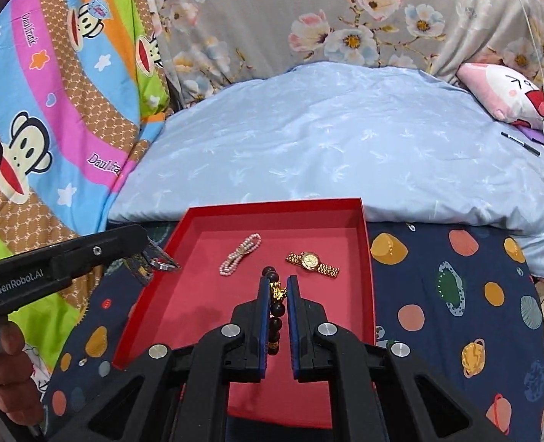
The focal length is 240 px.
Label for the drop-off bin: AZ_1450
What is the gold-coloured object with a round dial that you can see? A wristwatch
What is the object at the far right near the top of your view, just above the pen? It is a white and pink pillow with a cartoon face on it.
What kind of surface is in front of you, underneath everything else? It is a dark blue fabric with a colourful print.
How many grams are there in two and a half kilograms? 2,500 grams
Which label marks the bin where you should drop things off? The drop-off bin is labelled AZ_1450.
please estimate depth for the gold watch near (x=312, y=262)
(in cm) I'd estimate 26.2 cm.
